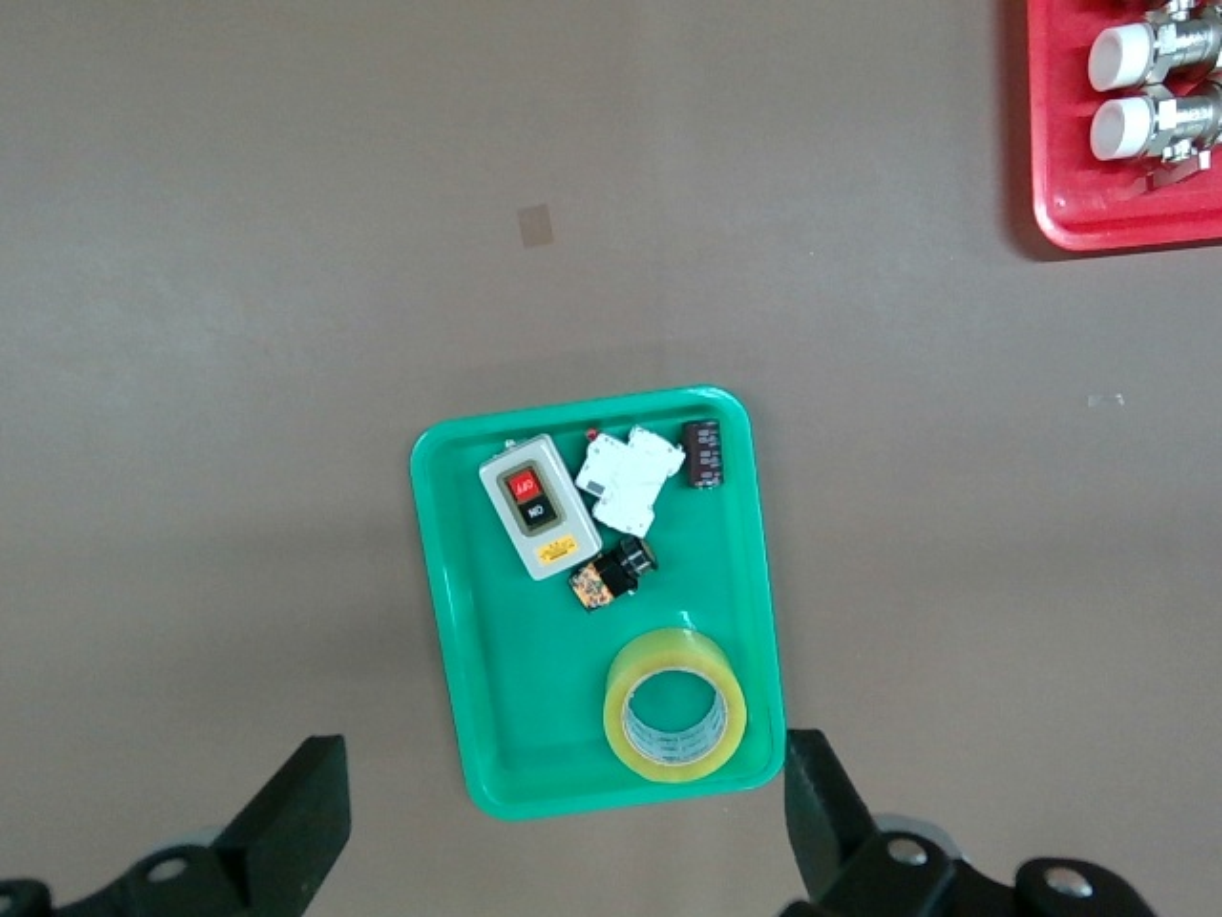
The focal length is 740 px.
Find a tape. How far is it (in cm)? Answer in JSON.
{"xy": [669, 755], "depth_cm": 58.7}
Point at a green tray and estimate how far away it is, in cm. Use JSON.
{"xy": [527, 658], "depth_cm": 61.4}
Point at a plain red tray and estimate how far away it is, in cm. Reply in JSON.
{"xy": [1089, 211], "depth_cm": 56.1}
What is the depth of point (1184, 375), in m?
0.584
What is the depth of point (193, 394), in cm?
58.4
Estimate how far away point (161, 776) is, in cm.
62.9
